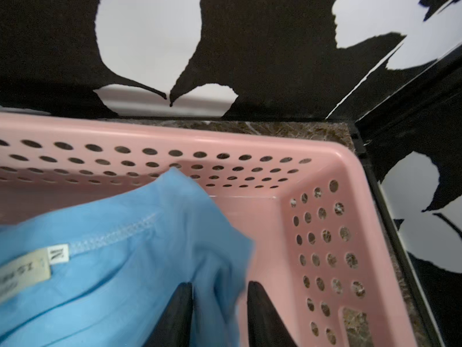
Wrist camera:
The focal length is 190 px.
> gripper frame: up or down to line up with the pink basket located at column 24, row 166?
You'd move up.
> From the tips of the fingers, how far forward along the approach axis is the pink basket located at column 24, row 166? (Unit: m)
0.048 m ahead.
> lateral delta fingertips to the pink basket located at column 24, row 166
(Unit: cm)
I'd say 12.2 cm to the left.
